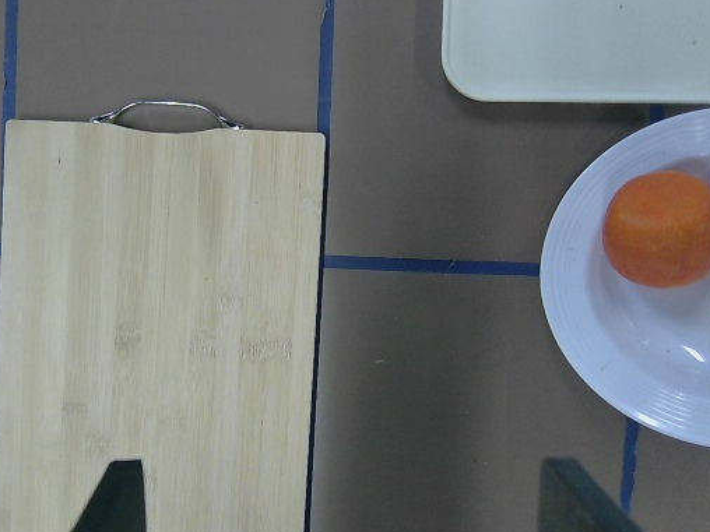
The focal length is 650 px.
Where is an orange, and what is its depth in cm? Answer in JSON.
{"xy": [658, 232], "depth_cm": 43.0}
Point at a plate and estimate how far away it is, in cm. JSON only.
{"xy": [640, 344], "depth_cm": 47.0}
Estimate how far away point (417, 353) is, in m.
0.490
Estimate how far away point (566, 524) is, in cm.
13.2
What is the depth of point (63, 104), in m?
0.499
